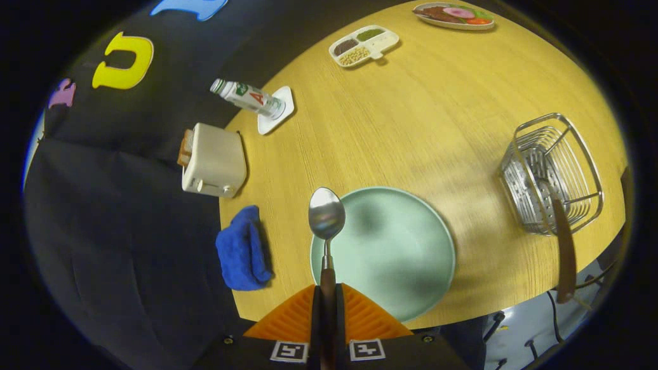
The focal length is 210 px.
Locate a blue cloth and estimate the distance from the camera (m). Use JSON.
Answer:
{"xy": [244, 248], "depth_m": 0.357}

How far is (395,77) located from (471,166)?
0.22 metres

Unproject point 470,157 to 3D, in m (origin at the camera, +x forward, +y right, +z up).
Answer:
(0.211, 0.171, 0.043)

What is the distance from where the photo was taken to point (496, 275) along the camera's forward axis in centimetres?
15.4

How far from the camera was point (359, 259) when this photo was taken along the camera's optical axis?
0.865ft

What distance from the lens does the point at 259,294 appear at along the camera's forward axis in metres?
0.40

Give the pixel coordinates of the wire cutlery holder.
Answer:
(550, 172)

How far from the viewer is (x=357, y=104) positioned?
344mm

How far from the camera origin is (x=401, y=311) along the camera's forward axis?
19.5 centimetres

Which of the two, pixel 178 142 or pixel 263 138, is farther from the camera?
pixel 178 142

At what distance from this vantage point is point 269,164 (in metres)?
0.47

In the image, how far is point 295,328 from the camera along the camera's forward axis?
0.08m

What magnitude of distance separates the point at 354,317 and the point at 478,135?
10.33 inches

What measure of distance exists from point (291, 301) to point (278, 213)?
312mm

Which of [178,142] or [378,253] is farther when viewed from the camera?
[178,142]

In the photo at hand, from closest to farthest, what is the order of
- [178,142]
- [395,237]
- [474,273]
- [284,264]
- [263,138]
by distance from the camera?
1. [474,273]
2. [395,237]
3. [284,264]
4. [263,138]
5. [178,142]

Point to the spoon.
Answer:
(326,214)

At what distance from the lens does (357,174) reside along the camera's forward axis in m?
0.31

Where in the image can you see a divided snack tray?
(364, 44)

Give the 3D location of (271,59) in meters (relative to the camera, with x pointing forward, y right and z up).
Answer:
(0.519, -0.176, 0.457)

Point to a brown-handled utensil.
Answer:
(563, 254)

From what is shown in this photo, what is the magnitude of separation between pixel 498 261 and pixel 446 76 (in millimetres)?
306

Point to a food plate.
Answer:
(455, 15)
